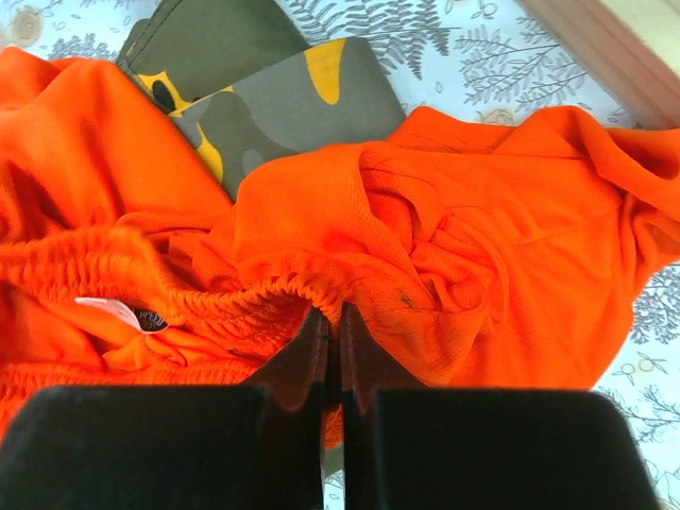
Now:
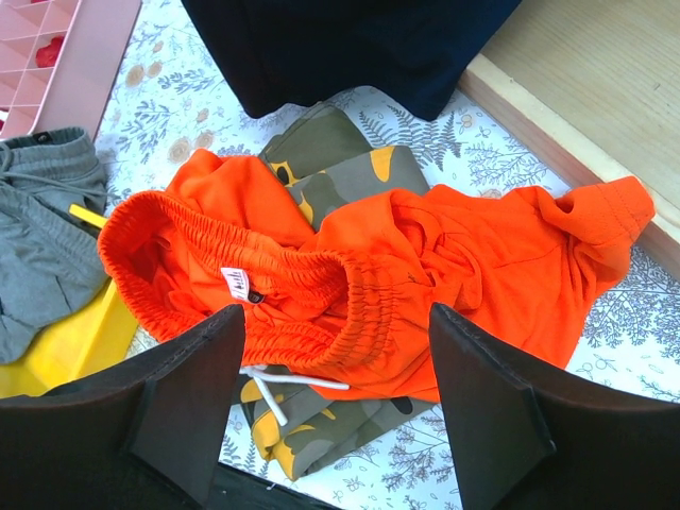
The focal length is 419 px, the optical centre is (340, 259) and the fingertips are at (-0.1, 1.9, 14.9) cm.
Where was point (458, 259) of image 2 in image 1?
[469, 251]
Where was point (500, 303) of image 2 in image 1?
[530, 309]
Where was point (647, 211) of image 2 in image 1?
out of view
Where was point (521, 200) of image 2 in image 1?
[552, 133]
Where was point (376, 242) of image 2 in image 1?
[340, 236]
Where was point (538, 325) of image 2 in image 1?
[577, 332]
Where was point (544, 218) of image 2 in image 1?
[599, 171]
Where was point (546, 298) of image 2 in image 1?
[589, 290]
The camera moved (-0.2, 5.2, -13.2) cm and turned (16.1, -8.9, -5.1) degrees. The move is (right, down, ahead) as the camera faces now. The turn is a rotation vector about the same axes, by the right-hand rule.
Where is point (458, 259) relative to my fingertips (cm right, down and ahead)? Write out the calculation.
In image 1: (469, 251)
Lens distortion: small
Without the rotation = (469, 251) rotated by (-16.1, 8.9, 5.1) degrees = (546, 391)
Parallax in y = 391 - 259 = 132 px
Pixels from centre = 391 - 259 = 132 px
Depth = (focal length * move down - pixels from centre * move ahead) / parallax = (419 * 5.2 - 132 * (-13.2)) / 132 = (2178.8 - (-1742.4)) / 132 = 3921.2 / 132 = 29.7 cm
Right of the camera = (x - centre x) * depth / focal length = (458 - 340) * 29.7 / 419 = 8.4 cm
Down from the camera = (y - centre y) * depth / focal length = (259 - 259) * 29.7 / 419 = 0.0 cm
From the fingertips = (right, down, depth) - fingertips = (8.4, 0.0, 29.7) - (-0.1, 1.9, 14.9) = (8.5, -1.9, 14.8) cm
Between the fingers? no
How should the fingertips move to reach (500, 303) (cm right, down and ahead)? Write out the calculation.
In image 1: (530, 309)
Lens distortion: small
Without the rotation = (530, 309) rotated by (-16.1, 8.9, 5.1) degrees = (625, 471)
Parallax in y = 471 - 303 = 168 px
Pixels from centre = 471 - 259 = 212 px
Depth = (focal length * move down - pixels from centre * move ahead) / parallax = (419 * 5.2 - 212 * (-13.2)) / 168 = (2178.8 - (-2798.4)) / 168 = 4977.2 / 168 = 29.6 cm
Right of the camera = (x - centre x) * depth / focal length = (500 - 340) * 29.6 / 419 = 11.3 cm
Down from the camera = (y - centre y) * depth / focal length = (303 - 259) * 29.6 / 419 = 3.1 cm
From the fingertips = (right, down, depth) - fingertips = (11.3, 3.1, 29.6) - (-0.1, 1.9, 14.9) = (11.4, 1.2, 14.7) cm
Between the fingers? no
